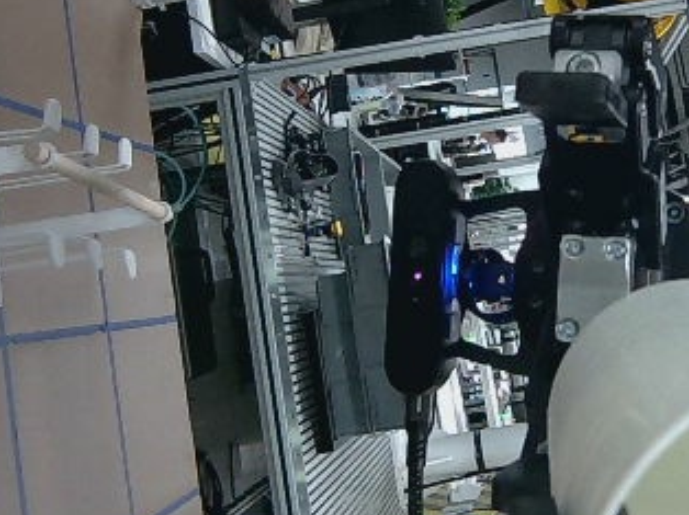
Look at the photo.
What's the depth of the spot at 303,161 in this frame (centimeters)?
232.6cm

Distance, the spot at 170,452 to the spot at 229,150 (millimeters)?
839mm

